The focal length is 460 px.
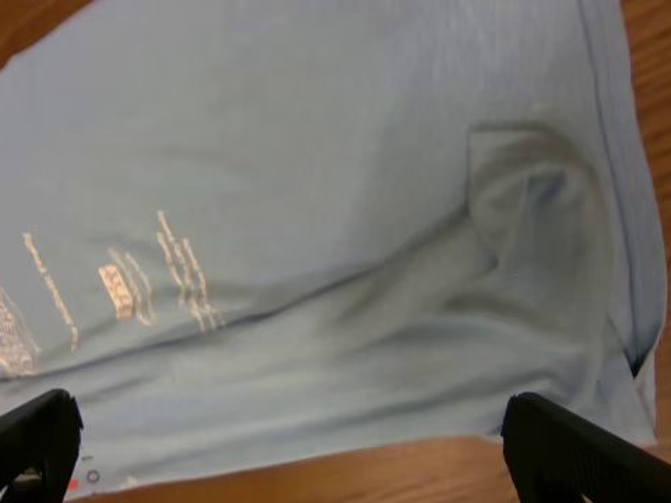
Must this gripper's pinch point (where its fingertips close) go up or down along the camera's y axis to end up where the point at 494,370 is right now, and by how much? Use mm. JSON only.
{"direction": "down", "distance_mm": 34}

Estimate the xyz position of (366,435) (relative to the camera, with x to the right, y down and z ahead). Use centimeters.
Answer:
(2.0, 12.1, 30.1)

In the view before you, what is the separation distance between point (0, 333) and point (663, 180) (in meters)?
0.472

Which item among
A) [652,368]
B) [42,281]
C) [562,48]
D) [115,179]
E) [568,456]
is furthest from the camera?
[42,281]

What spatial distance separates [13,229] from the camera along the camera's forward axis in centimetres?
32.8

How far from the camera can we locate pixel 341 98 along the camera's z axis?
0.812 feet

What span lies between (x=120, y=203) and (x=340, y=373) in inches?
7.37

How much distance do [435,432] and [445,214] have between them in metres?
0.138

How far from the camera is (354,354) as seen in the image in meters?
0.287

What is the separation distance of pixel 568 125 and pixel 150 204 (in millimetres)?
246

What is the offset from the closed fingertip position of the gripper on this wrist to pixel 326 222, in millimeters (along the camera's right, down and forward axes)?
(4, -51, 174)

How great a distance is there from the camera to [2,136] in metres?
0.307

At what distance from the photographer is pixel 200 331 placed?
0.311 metres

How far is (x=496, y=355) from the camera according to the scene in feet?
0.873

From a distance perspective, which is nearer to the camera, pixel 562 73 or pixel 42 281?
pixel 562 73

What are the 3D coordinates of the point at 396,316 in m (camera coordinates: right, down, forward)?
(0.035, 0.038, 0.274)

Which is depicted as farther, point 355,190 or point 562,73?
point 355,190

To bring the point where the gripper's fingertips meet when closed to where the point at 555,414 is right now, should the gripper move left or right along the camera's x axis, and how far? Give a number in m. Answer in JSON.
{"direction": "right", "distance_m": 0.048}

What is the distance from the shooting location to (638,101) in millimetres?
219

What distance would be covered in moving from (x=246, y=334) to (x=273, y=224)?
0.264 ft

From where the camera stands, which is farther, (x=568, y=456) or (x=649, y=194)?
(x=649, y=194)

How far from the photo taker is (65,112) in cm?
29.0

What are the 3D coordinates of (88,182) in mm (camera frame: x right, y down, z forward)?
(-172, -48, 300)

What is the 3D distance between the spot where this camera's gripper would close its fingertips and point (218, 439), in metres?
0.273

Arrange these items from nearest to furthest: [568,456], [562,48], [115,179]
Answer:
[568,456] → [562,48] → [115,179]

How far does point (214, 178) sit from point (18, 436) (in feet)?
0.729

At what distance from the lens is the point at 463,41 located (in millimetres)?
228
